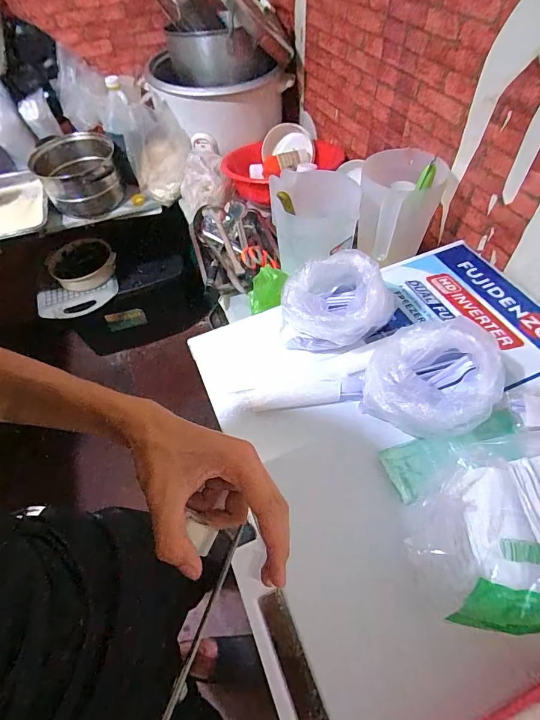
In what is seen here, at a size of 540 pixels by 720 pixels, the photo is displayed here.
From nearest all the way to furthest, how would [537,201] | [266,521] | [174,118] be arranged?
1. [266,521]
2. [537,201]
3. [174,118]

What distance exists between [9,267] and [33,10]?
0.787 m

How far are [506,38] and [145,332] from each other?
140.8 cm

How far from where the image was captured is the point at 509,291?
67.8cm

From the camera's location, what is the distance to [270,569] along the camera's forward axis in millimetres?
268

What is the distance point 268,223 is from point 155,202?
40.3 centimetres

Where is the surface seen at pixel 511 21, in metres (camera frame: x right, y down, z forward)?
(0.386, -0.541, 0.605)

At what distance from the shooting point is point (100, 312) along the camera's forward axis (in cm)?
154.4

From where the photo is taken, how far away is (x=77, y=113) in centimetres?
124.8

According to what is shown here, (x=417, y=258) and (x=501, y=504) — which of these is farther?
(x=417, y=258)

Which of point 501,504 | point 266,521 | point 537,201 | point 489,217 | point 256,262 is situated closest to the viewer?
point 266,521

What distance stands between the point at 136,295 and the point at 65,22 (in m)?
0.861

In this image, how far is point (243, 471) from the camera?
28.0cm

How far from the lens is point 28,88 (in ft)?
3.948

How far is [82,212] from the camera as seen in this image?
1190mm

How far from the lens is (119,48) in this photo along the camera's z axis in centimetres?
124.2

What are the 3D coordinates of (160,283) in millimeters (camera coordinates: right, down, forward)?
(-444, -308, 1533)

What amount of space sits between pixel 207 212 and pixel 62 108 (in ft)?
2.351

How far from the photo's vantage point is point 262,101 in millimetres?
1135

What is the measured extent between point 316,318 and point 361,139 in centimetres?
75.6

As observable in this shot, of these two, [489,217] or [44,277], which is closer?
[489,217]

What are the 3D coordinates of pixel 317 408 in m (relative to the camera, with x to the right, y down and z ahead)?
(0.071, 0.073, 0.564)
